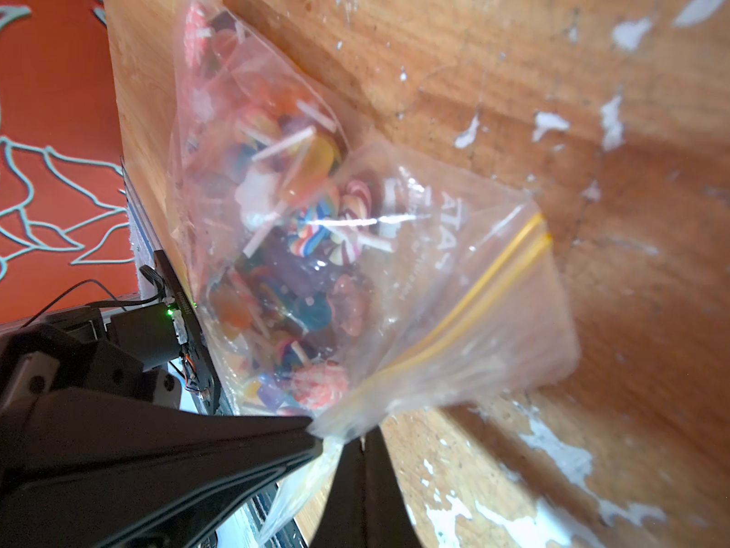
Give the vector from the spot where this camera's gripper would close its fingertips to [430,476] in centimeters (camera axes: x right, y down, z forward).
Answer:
(2.3, 2.0, 1.7)

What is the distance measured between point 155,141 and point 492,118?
343 millimetres

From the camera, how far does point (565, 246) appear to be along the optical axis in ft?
0.221

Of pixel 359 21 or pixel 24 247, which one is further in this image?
pixel 24 247

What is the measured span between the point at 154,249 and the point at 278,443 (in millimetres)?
410

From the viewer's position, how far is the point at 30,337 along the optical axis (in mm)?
111

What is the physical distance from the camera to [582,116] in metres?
0.060

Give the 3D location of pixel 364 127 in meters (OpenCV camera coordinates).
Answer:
(0.000, -0.045, 0.101)

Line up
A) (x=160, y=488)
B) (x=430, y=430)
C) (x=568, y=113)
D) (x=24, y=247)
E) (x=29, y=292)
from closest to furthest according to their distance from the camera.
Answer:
1. (x=568, y=113)
2. (x=160, y=488)
3. (x=430, y=430)
4. (x=24, y=247)
5. (x=29, y=292)

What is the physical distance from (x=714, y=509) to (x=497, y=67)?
0.306 ft

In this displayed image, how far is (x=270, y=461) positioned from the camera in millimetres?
101

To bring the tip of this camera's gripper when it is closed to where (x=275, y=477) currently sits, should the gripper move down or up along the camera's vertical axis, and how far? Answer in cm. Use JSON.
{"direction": "down", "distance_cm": 1.9}

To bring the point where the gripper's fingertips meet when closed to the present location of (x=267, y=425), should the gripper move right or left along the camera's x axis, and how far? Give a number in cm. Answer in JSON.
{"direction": "left", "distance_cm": 3.4}

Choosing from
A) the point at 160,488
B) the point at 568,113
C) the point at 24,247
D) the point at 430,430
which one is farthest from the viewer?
the point at 24,247

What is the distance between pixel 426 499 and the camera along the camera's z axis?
117 millimetres

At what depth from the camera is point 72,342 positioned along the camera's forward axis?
0.405ft

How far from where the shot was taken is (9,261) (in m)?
0.482

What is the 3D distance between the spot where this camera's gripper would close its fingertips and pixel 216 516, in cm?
6.5

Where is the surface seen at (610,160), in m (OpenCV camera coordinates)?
(0.047, -0.020, 0.059)

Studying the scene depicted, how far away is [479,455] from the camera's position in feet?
0.312

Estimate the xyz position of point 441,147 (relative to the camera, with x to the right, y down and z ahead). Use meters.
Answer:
(0.021, -0.032, 0.084)

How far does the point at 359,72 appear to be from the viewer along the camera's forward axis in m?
0.099

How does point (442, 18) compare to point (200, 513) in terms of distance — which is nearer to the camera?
point (442, 18)

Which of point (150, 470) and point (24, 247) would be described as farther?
point (24, 247)

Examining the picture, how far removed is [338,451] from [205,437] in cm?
4.6

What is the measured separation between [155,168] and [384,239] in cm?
33.5
